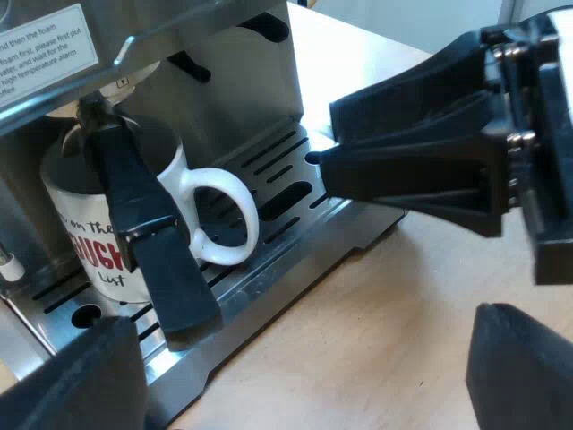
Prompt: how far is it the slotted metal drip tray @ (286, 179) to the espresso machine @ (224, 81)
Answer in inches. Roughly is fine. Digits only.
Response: 4

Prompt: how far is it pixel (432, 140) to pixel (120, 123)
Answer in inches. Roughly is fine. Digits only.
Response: 6

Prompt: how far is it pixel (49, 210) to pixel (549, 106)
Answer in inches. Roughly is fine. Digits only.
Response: 12

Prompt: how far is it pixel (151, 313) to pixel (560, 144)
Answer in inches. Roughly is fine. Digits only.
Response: 10

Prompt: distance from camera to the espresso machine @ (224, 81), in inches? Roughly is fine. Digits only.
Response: 17

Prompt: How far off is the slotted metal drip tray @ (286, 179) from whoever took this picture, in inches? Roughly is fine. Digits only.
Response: 17

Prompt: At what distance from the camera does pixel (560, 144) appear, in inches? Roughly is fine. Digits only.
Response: 7

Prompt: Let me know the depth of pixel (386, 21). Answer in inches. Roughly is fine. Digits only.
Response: 67

